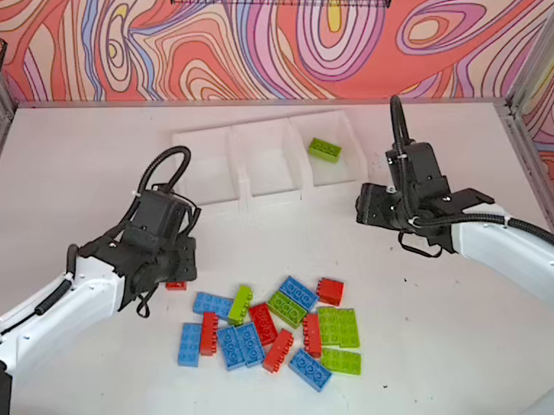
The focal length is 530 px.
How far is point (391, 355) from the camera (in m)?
0.866
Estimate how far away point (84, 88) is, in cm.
124.8
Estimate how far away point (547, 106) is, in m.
1.183
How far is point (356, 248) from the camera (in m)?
0.997
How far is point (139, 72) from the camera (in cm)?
121.7
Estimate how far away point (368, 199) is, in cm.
84.4
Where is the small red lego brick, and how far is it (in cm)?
(328, 290), 92.4 cm
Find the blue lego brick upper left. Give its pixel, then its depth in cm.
(220, 305), 90.5 cm
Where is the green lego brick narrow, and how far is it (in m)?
(244, 293), 0.913 m
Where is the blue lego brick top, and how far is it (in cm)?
(302, 295), 91.9 cm
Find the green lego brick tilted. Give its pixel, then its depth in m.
(293, 313), 0.895 m
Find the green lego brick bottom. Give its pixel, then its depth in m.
(336, 361), 0.852 m
